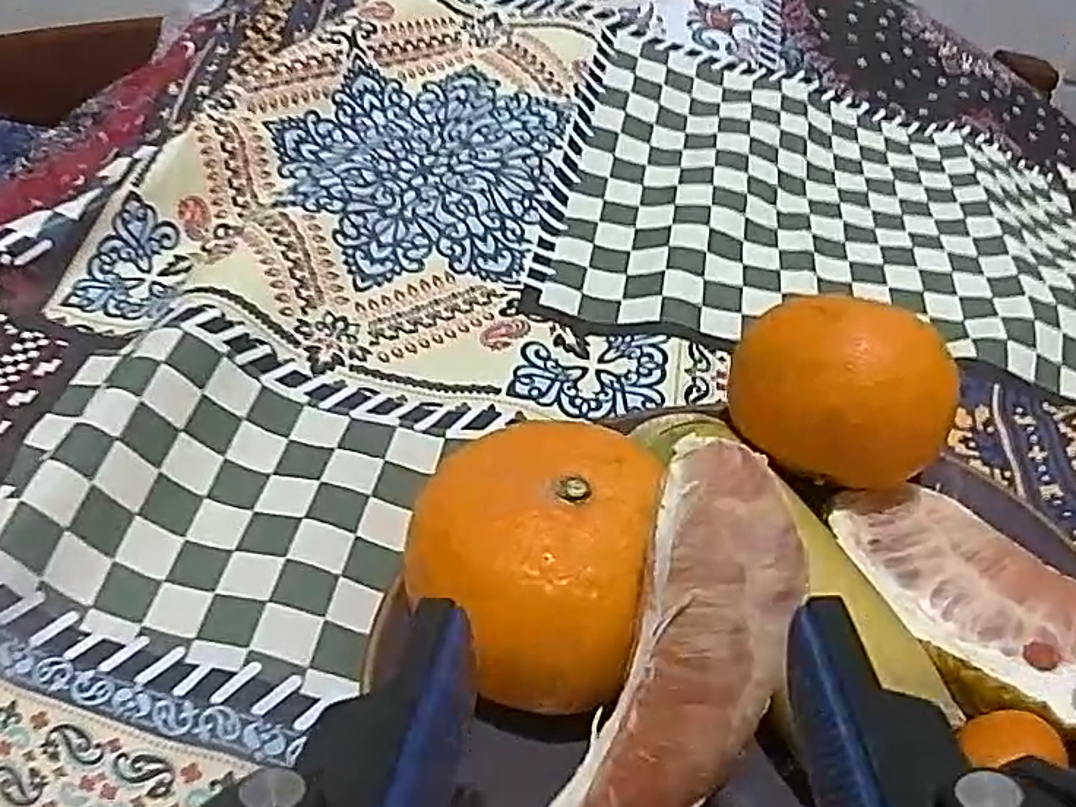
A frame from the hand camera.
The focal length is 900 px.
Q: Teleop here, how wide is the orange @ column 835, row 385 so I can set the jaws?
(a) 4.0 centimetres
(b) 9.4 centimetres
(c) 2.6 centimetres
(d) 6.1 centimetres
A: d
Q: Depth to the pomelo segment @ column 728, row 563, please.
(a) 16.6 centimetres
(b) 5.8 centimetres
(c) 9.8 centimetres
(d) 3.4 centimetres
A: a
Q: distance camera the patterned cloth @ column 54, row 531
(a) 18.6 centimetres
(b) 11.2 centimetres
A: a
